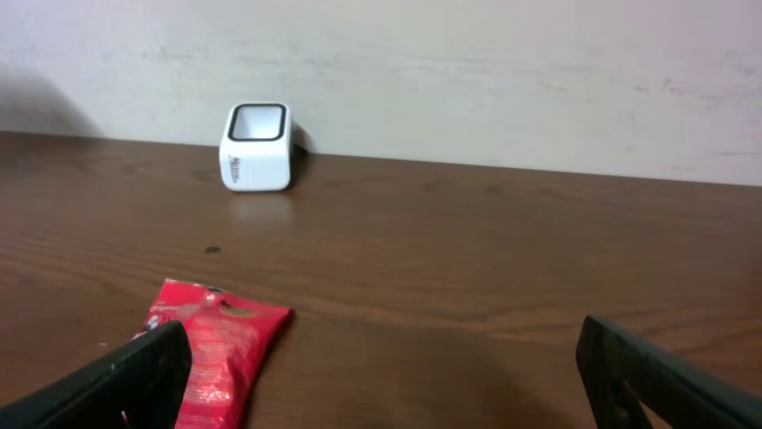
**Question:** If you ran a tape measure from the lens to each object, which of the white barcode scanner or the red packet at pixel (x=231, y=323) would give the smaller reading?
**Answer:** the red packet

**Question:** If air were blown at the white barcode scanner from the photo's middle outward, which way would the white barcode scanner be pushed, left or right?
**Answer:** left

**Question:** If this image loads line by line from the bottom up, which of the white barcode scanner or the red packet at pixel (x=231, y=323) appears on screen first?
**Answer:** the red packet

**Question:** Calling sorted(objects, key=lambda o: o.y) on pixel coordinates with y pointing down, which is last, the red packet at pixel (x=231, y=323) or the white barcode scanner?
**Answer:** the red packet

